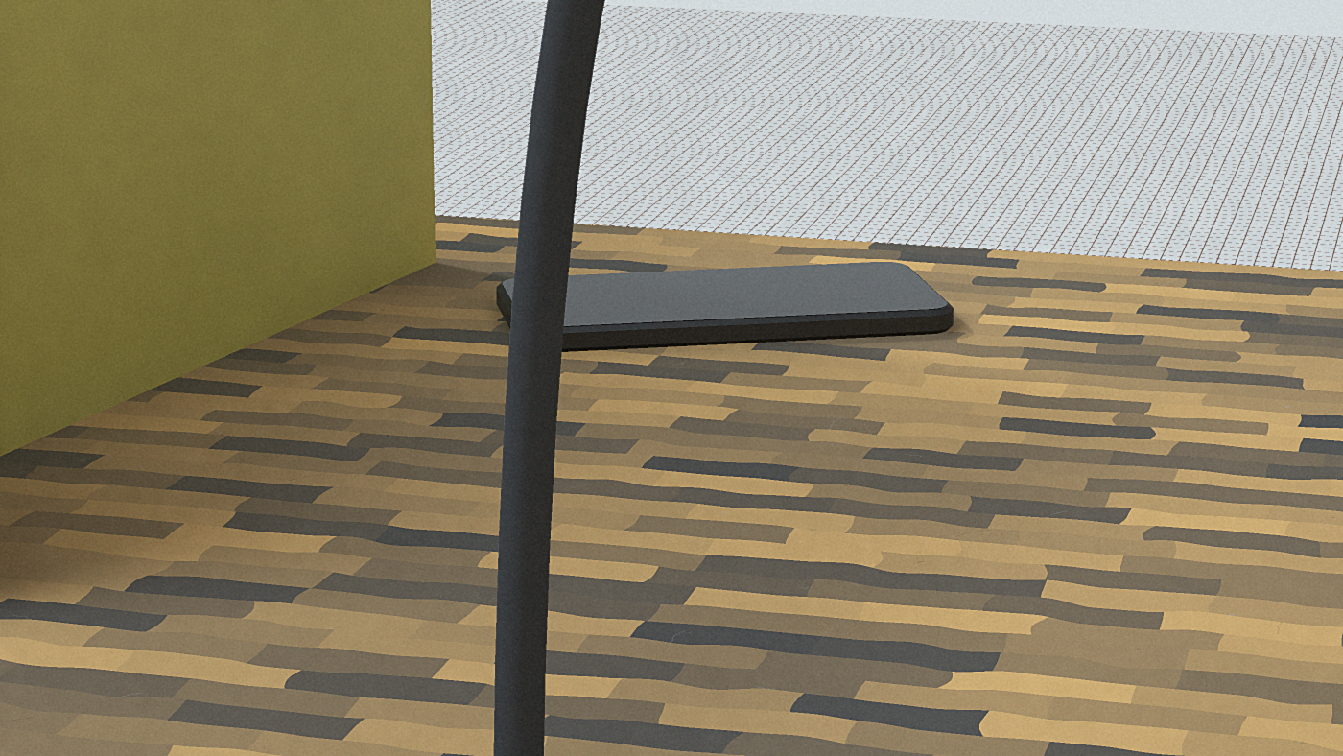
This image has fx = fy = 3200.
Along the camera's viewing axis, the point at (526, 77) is 4921 mm out.
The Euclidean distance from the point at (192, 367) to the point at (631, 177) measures 3265 mm.
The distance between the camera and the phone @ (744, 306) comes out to 1022 mm.
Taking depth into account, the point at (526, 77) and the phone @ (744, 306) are 3932 mm apart.
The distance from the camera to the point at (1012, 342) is 1011 mm.
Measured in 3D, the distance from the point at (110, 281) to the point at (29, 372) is 45 mm.
